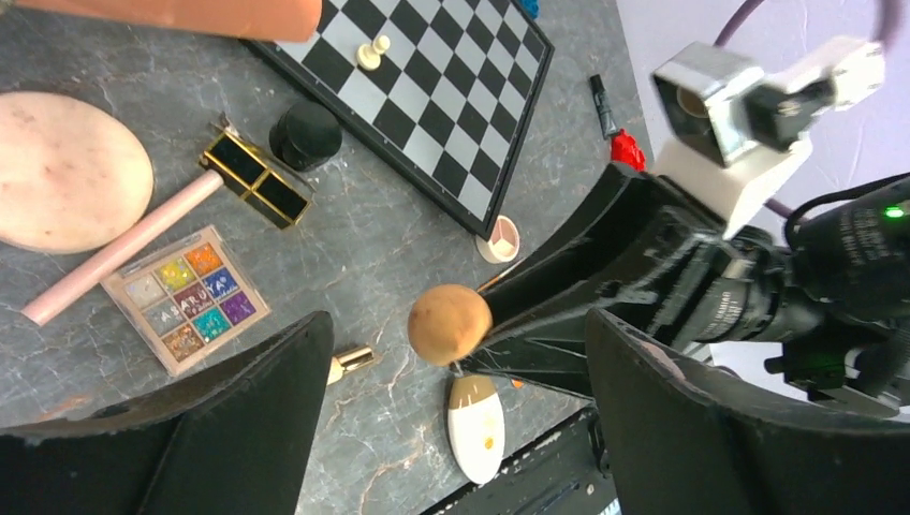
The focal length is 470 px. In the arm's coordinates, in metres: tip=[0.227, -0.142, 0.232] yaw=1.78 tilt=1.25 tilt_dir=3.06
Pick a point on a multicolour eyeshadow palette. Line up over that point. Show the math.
Multicolour eyeshadow palette: at (188, 299)
Going straight down, the gripper lands at: (243, 351)
Offset right in the picture: about -0.040 m
Offset up in the picture: about 0.030 m
Picture right, in the arm's axes = (cos(yaw), sin(yaw)) = (cos(1.78), sin(1.78)) = (-0.208, 0.978)
Picture up, in the arm's axes = (-sin(yaw), cos(yaw)) = (-0.978, -0.208)
Move = offset right * picture right + offset up * picture up = -0.040 * (-0.208, 0.978) + 0.030 * (-0.978, -0.208) = (-0.021, -0.045) m
New position = tip + move = (0.227, -0.142) + (-0.021, -0.045) = (0.206, -0.187) m
Distance to move = sqrt((-0.021)^2 + (-0.045)^2) = 0.050 m
Lined up to begin with (within 0.02 m)? 0.050 >= 0.02, so no
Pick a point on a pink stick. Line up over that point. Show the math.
Pink stick: at (125, 247)
Going straight down, the gripper lands at: (243, 351)
Offset right in the picture: about -0.077 m
Offset up in the picture: about 0.056 m
Picture right, in the arm's axes = (cos(yaw), sin(yaw)) = (cos(1.78), sin(1.78)) = (-0.208, 0.978)
Picture up, in the arm's axes = (-sin(yaw), cos(yaw)) = (-0.978, -0.208)
Move = offset right * picture right + offset up * picture up = -0.077 * (-0.208, 0.978) + 0.056 * (-0.978, -0.208) = (-0.039, -0.087) m
New position = tip + move = (0.227, -0.142) + (-0.039, -0.087) = (0.188, -0.229) m
Distance to move = sqrt((-0.039)^2 + (-0.087)^2) = 0.095 m
Lined up to begin with (within 0.02 m)? 0.095 >= 0.02, so no
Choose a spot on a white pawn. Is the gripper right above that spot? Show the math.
White pawn: at (370, 50)
Going straight down, the gripper lands at: (243, 351)
Offset right in the picture: about 0.063 m
Offset up in the picture: about 0.247 m
Picture right, in the arm's axes = (cos(yaw), sin(yaw)) = (cos(1.78), sin(1.78)) = (-0.208, 0.978)
Picture up, in the arm's axes = (-sin(yaw), cos(yaw)) = (-0.978, -0.208)
Move = offset right * picture right + offset up * picture up = 0.063 * (-0.208, 0.978) + 0.247 * (-0.978, -0.208) = (-0.255, 0.010) m
New position = tip + move = (0.227, -0.142) + (-0.255, 0.010) = (-0.028, -0.132) m
Distance to move = sqrt((-0.255)^2 + 0.010^2) = 0.255 m
Lined up (within 0.02 m)? 0.255 >= 0.02, so no
